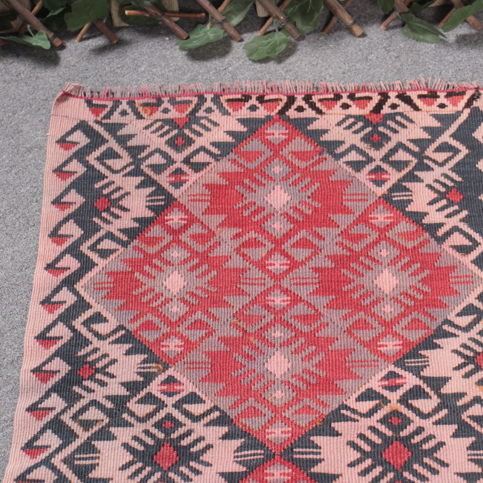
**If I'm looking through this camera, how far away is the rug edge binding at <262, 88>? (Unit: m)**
Maybe 1.246 meters.

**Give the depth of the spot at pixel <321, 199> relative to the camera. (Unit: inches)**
The spot at pixel <321, 199> sits about 46.9 inches away.

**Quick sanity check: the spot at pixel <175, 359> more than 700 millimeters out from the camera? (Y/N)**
Y

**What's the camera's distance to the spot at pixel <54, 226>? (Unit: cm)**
Close to 118.6 centimeters.

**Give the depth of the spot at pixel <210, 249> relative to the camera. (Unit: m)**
It's 1.174 meters away.

